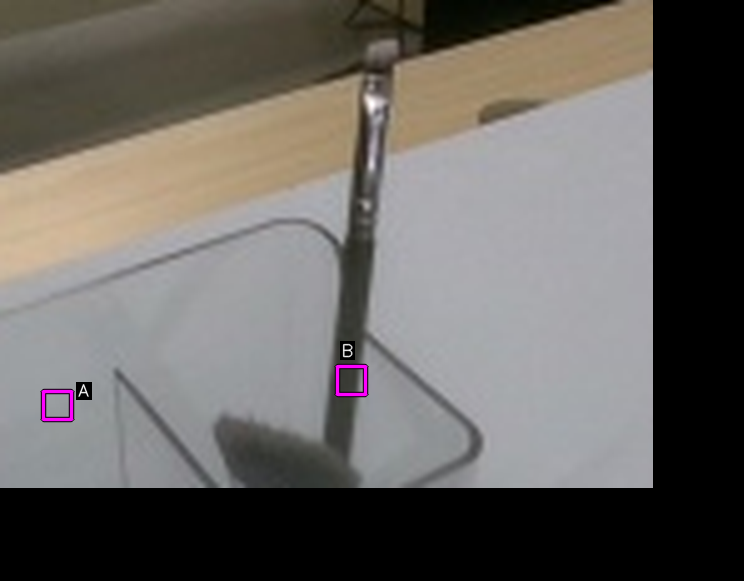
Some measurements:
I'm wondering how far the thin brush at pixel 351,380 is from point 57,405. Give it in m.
Approximately 0.055 meters
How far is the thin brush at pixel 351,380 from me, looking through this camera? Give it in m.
Approximately 0.206 meters
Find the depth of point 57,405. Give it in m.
Approximately 0.197 meters
